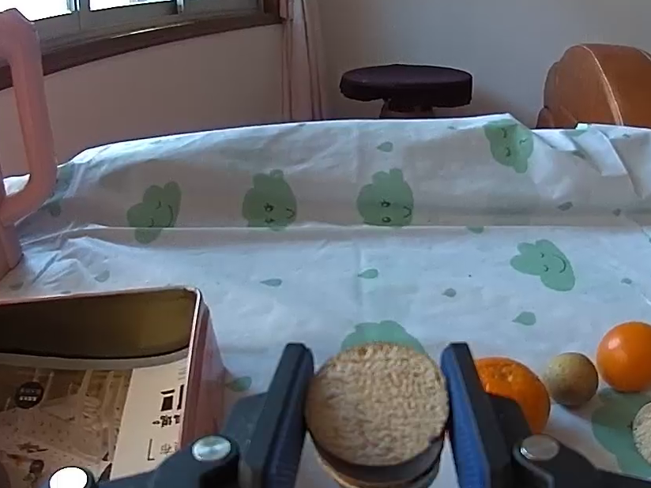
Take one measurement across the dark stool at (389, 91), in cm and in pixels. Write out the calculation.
Real size: about 58.3 cm
Edge pixels: (340, 91), (472, 91)
Apparent size = 472 - 340 = 132 px
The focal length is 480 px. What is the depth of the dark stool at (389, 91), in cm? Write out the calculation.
Depth = focal length * real size / apparent size = 480 * 58.3 / 132 = 212.0 cm
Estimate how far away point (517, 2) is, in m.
2.19
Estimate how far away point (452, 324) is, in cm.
26.9
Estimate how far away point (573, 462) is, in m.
0.07
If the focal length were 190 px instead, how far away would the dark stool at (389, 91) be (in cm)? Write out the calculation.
Depth = focal length * real size / apparent size = 190 * 58.3 / 132 = 83.9 cm
